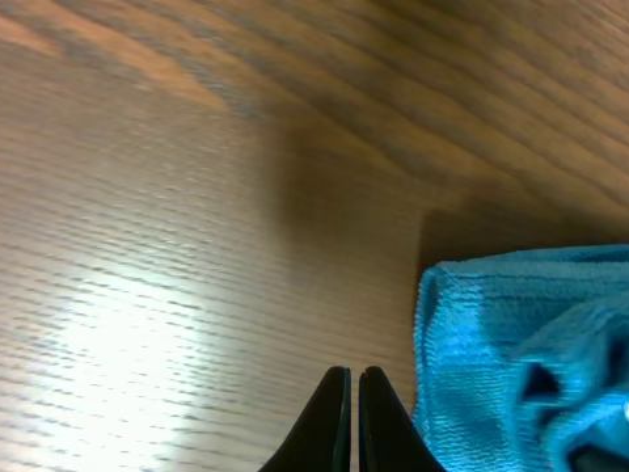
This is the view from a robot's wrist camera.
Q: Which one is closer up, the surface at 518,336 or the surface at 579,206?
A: the surface at 518,336
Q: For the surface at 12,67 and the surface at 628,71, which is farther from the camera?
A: the surface at 628,71
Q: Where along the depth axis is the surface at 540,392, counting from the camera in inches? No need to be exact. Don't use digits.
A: six inches
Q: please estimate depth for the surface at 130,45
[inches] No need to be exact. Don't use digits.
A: six inches
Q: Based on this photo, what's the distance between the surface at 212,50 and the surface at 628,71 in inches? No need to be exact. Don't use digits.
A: seven inches
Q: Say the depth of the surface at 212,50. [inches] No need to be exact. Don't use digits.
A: six inches
